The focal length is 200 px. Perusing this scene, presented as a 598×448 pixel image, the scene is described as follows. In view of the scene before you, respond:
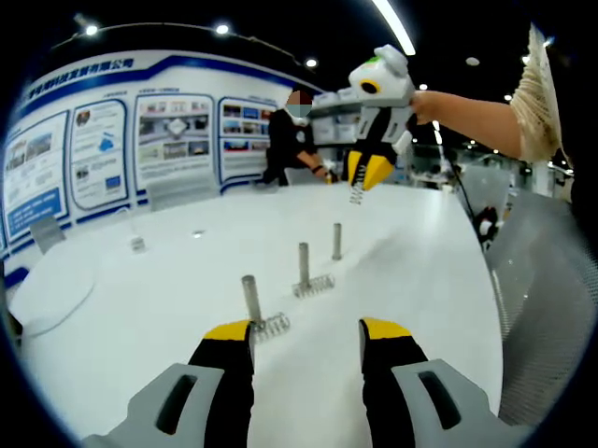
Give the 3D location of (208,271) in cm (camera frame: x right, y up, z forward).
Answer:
(-14.5, -6.5, 27.7)

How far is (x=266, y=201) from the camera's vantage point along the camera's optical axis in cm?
84.9

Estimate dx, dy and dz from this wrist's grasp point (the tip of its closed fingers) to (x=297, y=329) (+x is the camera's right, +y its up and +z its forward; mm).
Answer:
(-8, -38, 57)

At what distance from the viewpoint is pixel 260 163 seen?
2.475 metres

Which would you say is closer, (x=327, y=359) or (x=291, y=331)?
(x=327, y=359)

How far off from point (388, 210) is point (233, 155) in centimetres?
206.9

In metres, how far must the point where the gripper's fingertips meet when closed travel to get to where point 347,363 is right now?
0.062

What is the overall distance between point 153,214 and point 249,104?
207.7 cm

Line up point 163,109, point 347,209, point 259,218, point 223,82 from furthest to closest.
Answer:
point 223,82 > point 163,109 > point 347,209 > point 259,218

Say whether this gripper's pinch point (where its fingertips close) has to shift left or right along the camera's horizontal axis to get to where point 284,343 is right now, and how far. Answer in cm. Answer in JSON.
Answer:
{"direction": "left", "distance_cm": 2.0}

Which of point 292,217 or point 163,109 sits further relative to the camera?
point 163,109

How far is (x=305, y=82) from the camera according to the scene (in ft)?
8.771

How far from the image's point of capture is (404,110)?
0.659 ft

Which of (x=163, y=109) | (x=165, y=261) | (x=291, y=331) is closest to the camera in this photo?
(x=291, y=331)

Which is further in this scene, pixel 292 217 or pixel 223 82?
pixel 223 82

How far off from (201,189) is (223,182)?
4.122 feet

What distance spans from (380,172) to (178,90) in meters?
2.353

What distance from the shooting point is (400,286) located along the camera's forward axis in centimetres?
22.9

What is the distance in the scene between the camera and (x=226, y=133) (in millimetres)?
2023

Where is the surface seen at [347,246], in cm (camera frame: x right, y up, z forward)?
(8.2, -3.3, 36.0)

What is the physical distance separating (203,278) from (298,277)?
5.47 inches

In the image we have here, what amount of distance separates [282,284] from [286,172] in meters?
1.328

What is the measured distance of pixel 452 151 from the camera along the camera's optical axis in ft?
10.331

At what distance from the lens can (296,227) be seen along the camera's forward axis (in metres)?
0.476

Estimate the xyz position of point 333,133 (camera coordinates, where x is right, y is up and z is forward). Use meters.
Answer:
(0.436, 1.361, 2.588)

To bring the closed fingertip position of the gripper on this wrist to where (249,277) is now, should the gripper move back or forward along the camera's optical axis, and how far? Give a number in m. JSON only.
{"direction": "forward", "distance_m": 0.043}

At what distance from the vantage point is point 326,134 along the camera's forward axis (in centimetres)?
266.7
